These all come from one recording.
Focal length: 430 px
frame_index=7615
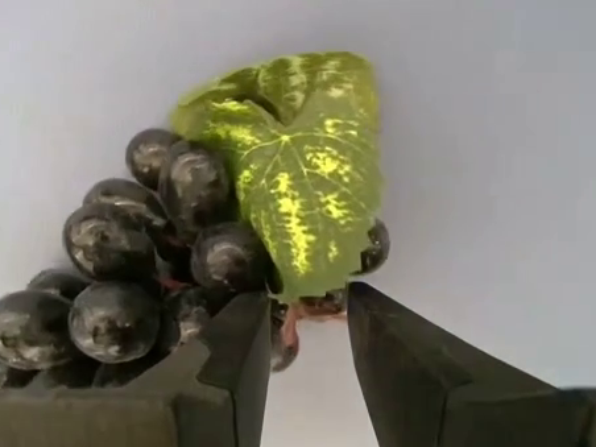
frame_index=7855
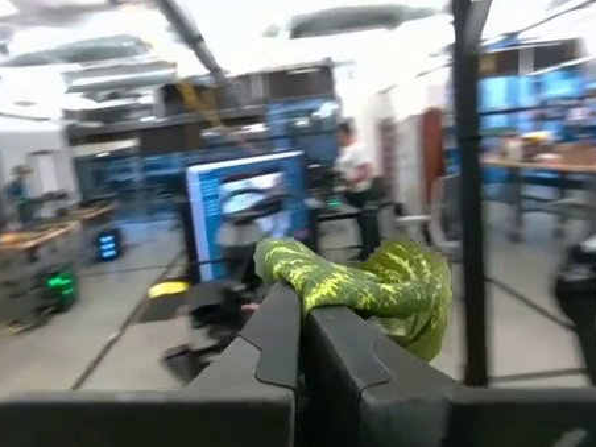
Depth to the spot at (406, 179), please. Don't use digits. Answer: five hundred ten centimetres
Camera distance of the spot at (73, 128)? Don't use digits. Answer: five hundred sixty-one centimetres
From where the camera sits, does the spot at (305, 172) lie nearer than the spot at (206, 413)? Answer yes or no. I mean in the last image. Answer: no
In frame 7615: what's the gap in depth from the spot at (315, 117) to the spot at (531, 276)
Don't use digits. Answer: five centimetres
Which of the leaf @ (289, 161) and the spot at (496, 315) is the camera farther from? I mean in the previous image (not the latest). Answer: the spot at (496, 315)
